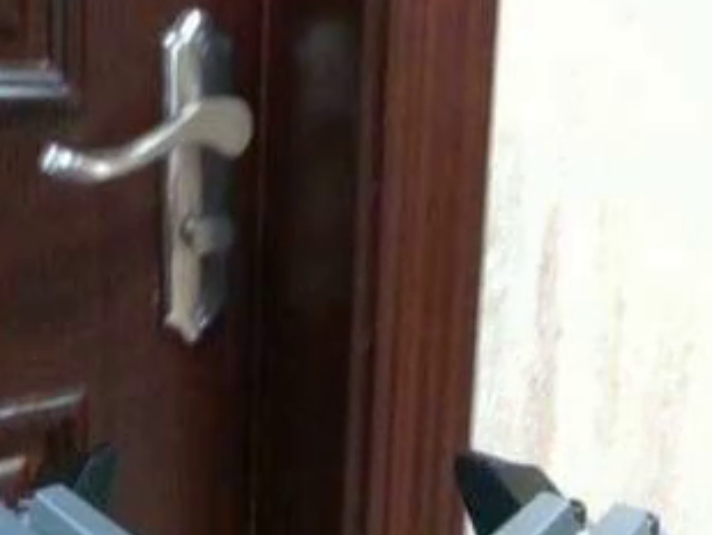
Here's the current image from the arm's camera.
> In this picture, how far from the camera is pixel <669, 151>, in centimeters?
Pixel <669, 151> sits 55.4 cm from the camera.
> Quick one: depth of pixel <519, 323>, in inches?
The distance from the camera to pixel <519, 323> is 19.0 in.
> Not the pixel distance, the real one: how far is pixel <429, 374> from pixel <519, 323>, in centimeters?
Taking depth into account, pixel <429, 374> and pixel <519, 323> are 8.7 cm apart.
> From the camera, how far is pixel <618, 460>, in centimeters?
Pixel <618, 460> sits 56.5 cm from the camera.
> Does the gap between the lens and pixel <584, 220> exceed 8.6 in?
yep
